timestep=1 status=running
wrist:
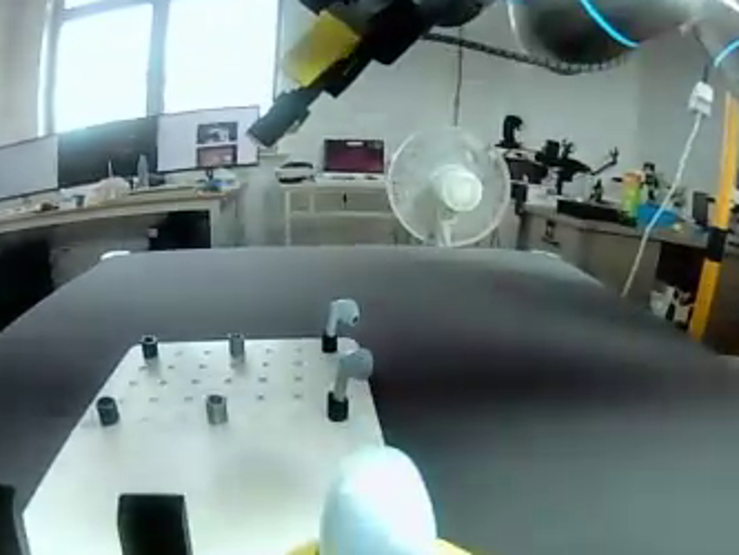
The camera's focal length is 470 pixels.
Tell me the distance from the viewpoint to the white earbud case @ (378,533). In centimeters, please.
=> 7.7
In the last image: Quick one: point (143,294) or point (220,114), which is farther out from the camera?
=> point (220,114)
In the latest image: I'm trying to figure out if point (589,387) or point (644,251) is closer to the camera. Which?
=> point (589,387)
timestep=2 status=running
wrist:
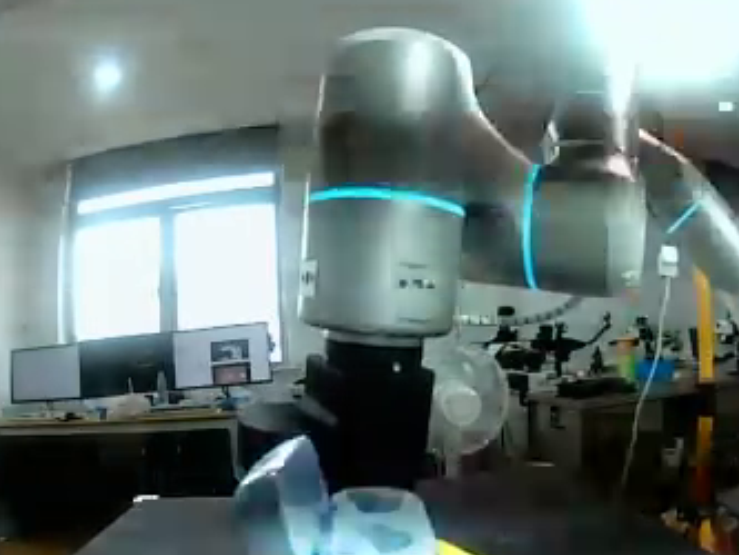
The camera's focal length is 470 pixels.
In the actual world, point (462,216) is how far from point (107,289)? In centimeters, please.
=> 316.6
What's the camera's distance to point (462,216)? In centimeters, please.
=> 26.7
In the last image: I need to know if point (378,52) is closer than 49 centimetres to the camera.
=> Yes.
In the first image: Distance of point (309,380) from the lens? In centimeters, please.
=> 25.8
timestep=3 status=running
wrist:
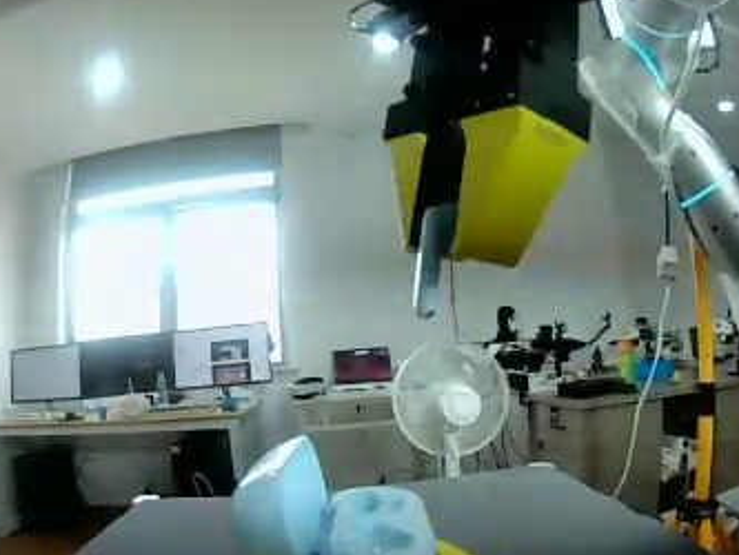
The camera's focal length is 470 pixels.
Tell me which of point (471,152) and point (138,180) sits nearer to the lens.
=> point (471,152)
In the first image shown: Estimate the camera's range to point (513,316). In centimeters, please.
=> 39.7
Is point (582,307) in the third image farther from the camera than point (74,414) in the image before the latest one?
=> Yes.
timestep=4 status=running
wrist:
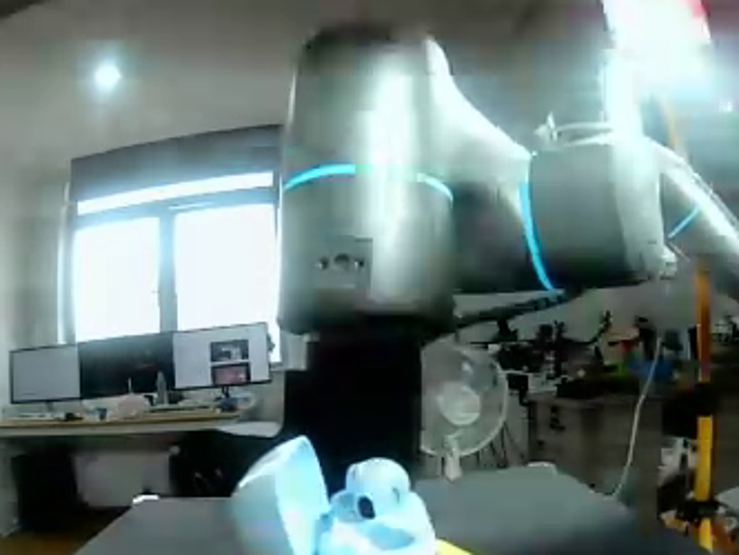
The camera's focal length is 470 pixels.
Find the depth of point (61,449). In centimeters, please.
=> 237.2
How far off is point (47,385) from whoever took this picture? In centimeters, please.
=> 226.4
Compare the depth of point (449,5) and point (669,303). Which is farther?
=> point (669,303)
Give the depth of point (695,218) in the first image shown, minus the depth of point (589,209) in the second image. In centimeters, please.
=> 216.0
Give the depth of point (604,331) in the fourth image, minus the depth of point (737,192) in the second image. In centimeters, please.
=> -56.6
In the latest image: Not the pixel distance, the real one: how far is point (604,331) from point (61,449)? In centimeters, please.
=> 347.3
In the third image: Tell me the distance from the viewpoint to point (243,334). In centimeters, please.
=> 246.5
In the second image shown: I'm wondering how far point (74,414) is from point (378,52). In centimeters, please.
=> 256.0
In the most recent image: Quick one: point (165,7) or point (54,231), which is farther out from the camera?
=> point (54,231)
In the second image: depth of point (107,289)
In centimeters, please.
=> 284.5
